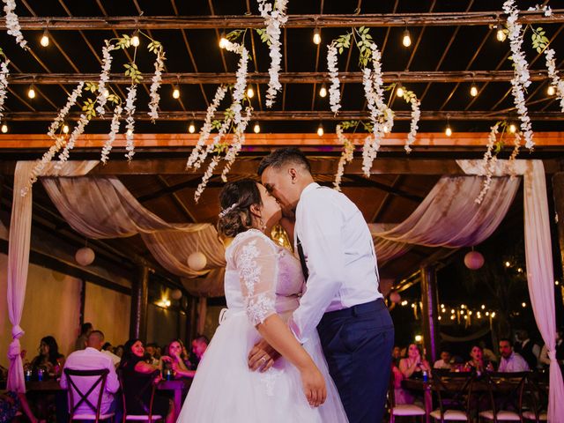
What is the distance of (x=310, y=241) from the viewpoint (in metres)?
2.02

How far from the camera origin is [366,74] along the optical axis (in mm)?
5328

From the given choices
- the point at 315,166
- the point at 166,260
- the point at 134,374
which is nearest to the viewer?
the point at 134,374

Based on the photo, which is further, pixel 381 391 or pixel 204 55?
pixel 204 55

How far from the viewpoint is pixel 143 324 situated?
1195cm

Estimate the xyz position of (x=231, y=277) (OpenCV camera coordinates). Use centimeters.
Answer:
(-22, 28, 232)

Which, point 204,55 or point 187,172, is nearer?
point 204,55

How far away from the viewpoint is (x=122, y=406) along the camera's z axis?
5992 millimetres

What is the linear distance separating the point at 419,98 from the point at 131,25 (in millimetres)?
3358

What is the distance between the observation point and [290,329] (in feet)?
6.44

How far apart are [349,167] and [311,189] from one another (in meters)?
5.01

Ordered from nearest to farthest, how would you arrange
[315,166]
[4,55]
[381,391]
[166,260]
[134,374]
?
[381,391] → [4,55] → [134,374] → [315,166] → [166,260]

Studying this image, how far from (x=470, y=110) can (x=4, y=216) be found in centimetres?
721

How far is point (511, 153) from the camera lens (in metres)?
7.12

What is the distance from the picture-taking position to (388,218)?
10.5 meters

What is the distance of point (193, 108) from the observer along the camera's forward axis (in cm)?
662

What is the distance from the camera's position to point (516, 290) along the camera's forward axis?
52.1 feet

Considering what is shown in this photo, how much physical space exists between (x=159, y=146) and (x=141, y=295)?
573 centimetres

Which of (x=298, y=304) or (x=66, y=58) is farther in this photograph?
(x=66, y=58)

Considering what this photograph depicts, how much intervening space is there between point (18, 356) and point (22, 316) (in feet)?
11.2

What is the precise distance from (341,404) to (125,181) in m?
6.94

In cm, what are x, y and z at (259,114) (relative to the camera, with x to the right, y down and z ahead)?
(-27, -116, 649)

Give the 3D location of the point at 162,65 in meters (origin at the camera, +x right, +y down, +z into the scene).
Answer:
(-1.15, -1.40, 5.23)
